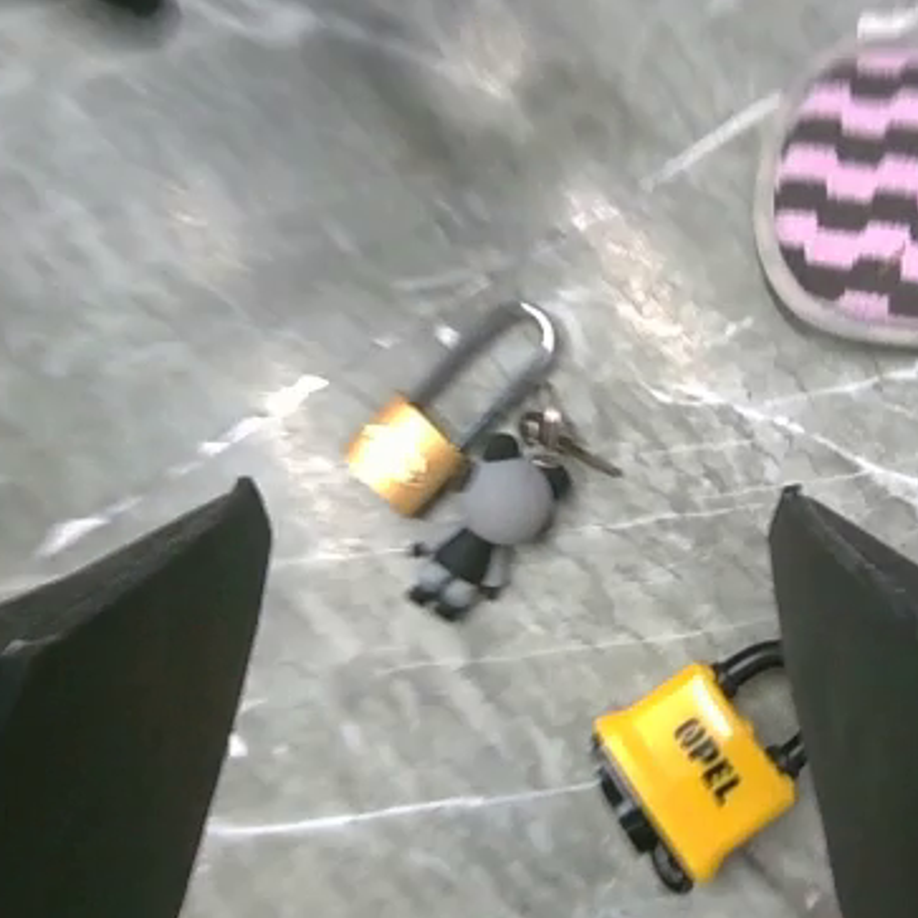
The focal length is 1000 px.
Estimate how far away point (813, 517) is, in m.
0.13
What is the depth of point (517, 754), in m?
0.29
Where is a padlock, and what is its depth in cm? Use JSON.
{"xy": [691, 782], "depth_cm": 25.7}
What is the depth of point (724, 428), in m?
0.29
